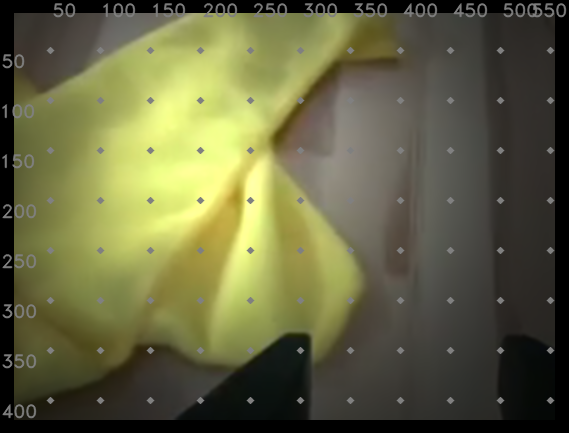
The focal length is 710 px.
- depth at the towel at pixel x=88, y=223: 306 mm
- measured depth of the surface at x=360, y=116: 384 mm
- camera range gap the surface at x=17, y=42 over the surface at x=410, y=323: 60 mm
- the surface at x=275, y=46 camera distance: 375 mm
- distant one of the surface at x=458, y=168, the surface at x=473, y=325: the surface at x=458, y=168
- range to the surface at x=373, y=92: 396 mm
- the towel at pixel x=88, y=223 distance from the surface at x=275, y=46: 138 mm
